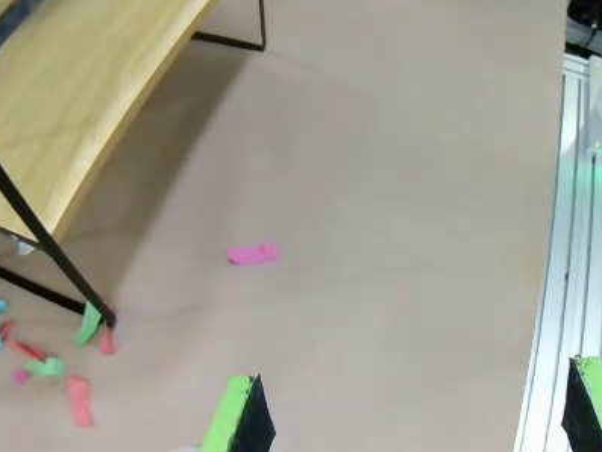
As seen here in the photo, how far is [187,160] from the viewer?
24.31 inches

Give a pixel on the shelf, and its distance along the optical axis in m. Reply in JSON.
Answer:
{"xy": [56, 70], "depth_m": 0.473}

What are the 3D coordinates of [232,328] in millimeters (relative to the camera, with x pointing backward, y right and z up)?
(-515, -66, -96)

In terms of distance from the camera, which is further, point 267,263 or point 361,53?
point 361,53

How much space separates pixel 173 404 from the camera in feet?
1.571

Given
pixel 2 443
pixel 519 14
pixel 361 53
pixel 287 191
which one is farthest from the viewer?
pixel 519 14

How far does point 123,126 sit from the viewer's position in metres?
0.445

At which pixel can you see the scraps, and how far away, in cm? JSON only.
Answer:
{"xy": [38, 357], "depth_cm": 50.2}

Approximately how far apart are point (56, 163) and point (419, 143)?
394 mm

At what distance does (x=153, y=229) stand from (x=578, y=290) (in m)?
0.543

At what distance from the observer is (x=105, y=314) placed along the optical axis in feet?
1.618

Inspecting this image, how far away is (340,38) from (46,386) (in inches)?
21.88

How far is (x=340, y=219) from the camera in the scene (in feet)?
1.875

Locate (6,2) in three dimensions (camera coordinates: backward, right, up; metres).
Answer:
(-0.269, -0.174, 0.125)

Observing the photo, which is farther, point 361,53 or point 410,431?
point 361,53

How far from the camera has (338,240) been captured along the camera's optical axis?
0.559 m

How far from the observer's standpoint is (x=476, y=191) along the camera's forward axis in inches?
23.03

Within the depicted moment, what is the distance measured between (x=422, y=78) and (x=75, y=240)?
0.462 meters

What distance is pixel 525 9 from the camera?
0.757m
